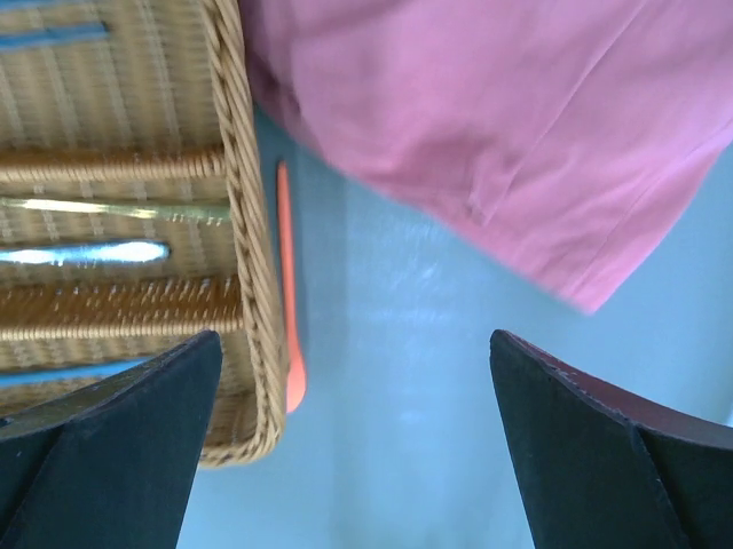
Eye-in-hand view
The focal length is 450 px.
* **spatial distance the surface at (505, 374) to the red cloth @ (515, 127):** 18 cm
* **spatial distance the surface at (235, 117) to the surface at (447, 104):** 12 cm
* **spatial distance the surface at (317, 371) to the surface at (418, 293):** 10 cm
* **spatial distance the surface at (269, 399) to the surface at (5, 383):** 20 cm
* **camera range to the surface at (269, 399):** 27 cm
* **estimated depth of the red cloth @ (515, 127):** 26 cm
